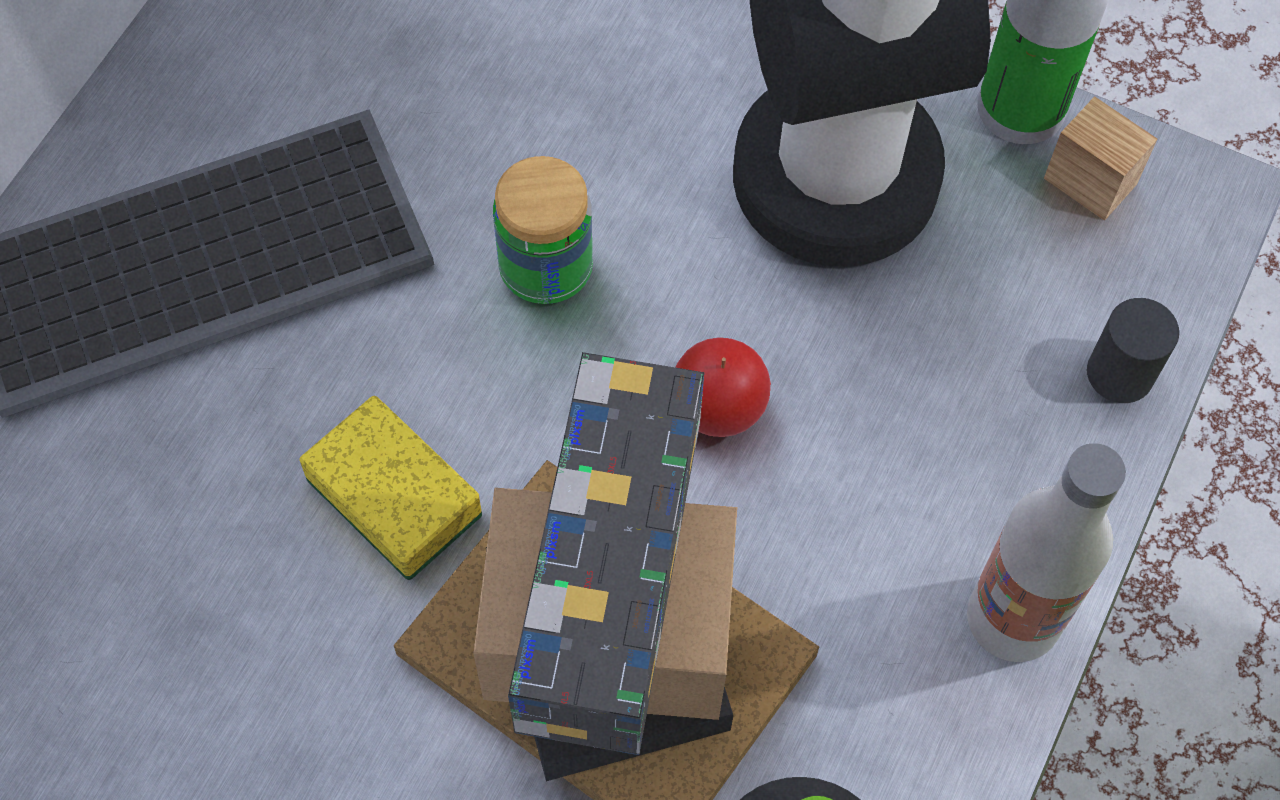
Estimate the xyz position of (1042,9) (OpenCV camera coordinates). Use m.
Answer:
(0.259, -0.251, 1.243)

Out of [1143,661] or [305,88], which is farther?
[1143,661]

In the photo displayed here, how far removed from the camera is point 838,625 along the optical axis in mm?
1211

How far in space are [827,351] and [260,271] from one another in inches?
15.13

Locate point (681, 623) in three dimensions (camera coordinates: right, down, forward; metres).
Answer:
(0.023, 0.123, 1.061)

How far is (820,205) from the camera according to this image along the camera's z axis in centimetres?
130.3

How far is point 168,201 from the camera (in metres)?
1.320

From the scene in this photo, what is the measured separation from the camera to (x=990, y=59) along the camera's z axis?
4.370 ft

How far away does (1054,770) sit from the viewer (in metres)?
1.924

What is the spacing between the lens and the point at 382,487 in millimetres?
1211

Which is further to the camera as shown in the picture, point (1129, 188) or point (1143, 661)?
point (1143, 661)

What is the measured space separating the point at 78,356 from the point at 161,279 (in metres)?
0.075

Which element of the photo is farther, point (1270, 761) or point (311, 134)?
point (1270, 761)

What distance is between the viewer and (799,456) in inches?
49.64

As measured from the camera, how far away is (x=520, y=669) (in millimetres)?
976

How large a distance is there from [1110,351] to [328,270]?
51.7 centimetres

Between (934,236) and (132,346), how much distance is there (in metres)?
0.547
